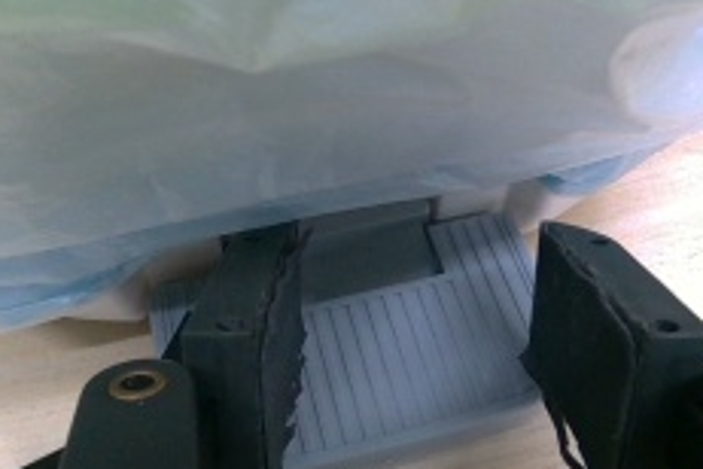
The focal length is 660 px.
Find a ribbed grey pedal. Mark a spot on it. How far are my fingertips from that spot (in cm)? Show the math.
Where the fingertips would meet: at (421, 291), depth ≈ 11.4 cm
Ribbed grey pedal: at (415, 382), depth ≈ 10.1 cm
Forward = object depth − fingertip depth = 10.1 − 11.4 = -1.3 cm
Right of the fingertips ≈ -0.2 cm
Down from the fingertips ≈ 1.3 cm
Total distance = √(forward² + right² + down²) = √((-1.3)² + (-0.2)² + 1.3²) = 1.8 cm
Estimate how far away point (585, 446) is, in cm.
8.0
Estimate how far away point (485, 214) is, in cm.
12.1
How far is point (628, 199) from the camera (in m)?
0.147
